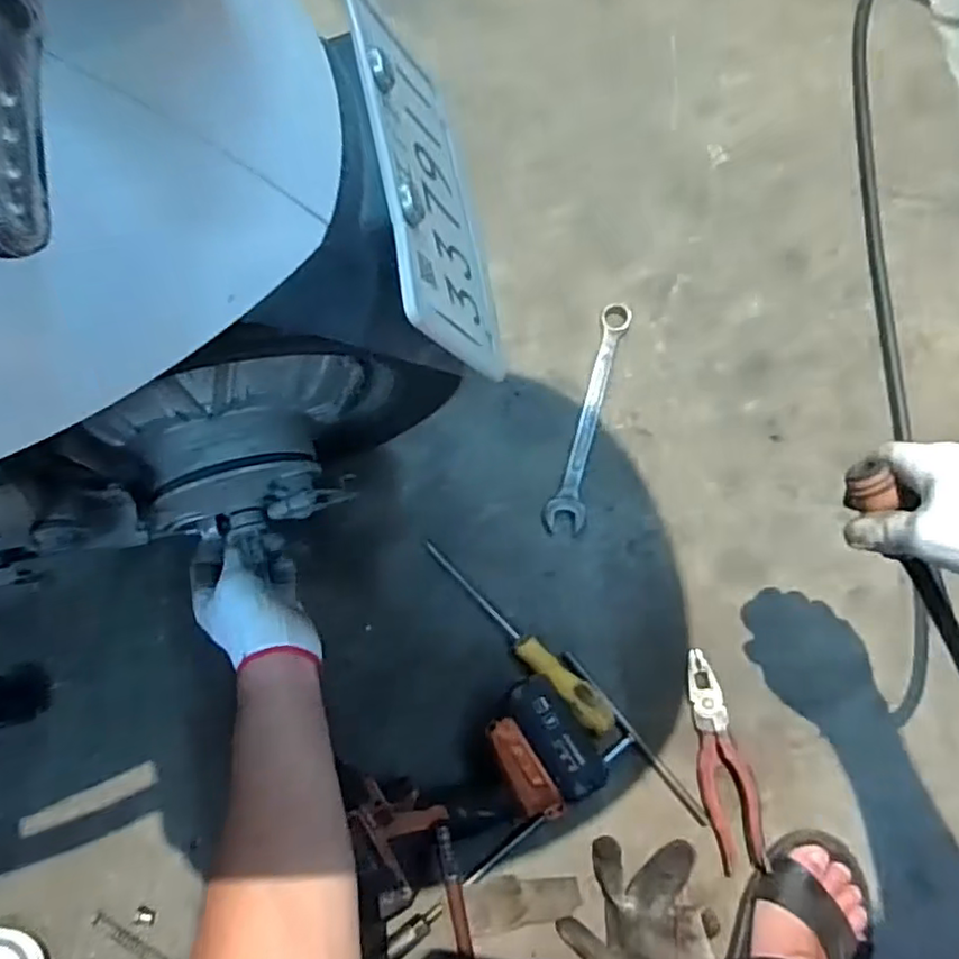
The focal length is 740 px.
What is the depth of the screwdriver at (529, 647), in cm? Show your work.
Edges: (424, 544), (612, 731)
Physical span parallel to the image plane ≈ 24.9 cm
Span in the image = sqrt((612 - 424)^2 + (731 - 544)^2) = 265 px
Depth = focal length * physical span / span in the image = 740 * 24.9 / 265 = 69.5 cm
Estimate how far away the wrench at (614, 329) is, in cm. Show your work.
Edges: (612, 303), (560, 534)
Physical span parallel to the image plane ≈ 24.6 cm
Span in the image = sqrt((612 - 560)^2 + (534 - 303)^2) = 237 px
Depth = focal length * physical span / span in the image = 740 * 24.6 / 237 = 76.8 cm
